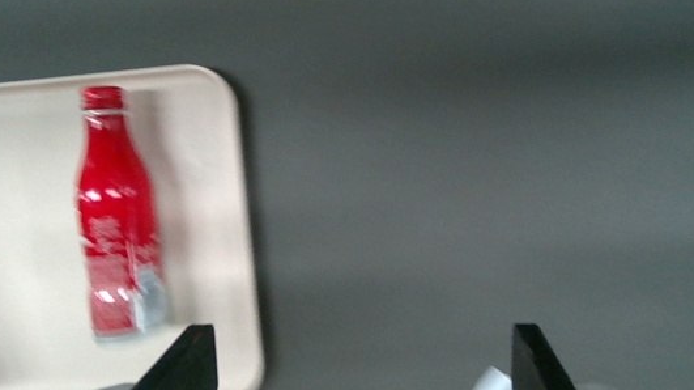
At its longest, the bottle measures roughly 18.0 centimetres.
